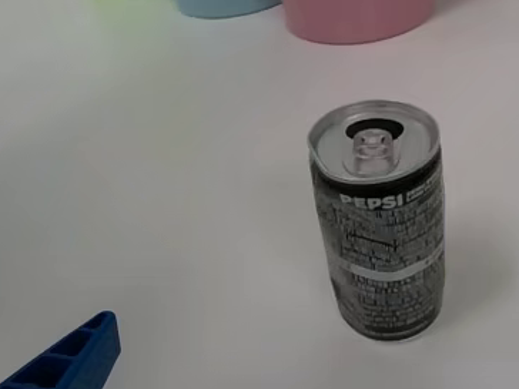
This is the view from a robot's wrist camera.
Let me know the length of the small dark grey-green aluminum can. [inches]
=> 4.4 in
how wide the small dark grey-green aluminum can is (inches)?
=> 2.0 in
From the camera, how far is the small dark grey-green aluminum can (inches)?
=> 8.7 in
